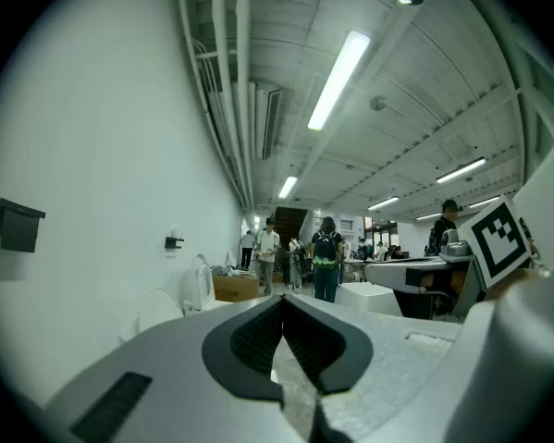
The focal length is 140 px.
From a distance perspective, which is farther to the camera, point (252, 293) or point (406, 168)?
point (406, 168)

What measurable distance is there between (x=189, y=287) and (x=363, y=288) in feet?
7.534

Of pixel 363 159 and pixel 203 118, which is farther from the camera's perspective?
pixel 363 159

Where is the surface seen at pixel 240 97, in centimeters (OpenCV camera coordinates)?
(-39.2, -130.4, 116.3)

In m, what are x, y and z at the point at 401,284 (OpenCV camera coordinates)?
(0.120, 0.061, 0.099)

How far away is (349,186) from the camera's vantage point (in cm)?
373.7

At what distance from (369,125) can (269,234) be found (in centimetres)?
269.1

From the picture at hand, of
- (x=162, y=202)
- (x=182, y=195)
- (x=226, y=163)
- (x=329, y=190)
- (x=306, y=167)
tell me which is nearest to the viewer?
(x=162, y=202)

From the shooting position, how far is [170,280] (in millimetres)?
1070

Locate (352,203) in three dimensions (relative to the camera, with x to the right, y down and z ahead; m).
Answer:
(2.670, -0.628, 4.503)

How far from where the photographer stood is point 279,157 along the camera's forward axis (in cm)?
277.0

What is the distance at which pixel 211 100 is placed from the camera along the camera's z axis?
1.227m

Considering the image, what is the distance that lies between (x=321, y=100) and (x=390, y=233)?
16.940ft

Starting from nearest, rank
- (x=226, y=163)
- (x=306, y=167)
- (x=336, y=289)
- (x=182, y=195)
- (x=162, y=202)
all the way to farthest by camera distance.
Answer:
(x=162, y=202), (x=182, y=195), (x=336, y=289), (x=226, y=163), (x=306, y=167)

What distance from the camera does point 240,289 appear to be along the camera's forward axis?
72.26 inches

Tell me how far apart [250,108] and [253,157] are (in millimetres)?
1042

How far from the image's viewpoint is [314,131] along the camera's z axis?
200.7cm

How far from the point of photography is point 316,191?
4.270 metres

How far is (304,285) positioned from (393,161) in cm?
407.0

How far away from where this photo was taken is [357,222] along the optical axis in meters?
4.445

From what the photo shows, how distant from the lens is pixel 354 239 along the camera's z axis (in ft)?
14.161

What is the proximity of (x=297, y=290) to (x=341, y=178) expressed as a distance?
10.622 feet
